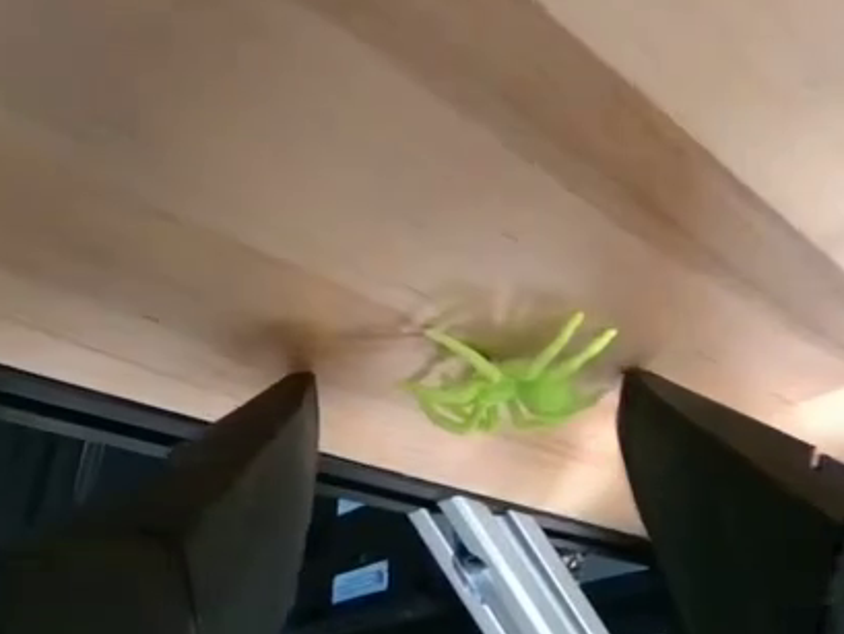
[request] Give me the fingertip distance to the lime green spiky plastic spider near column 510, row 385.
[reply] 0.6 cm
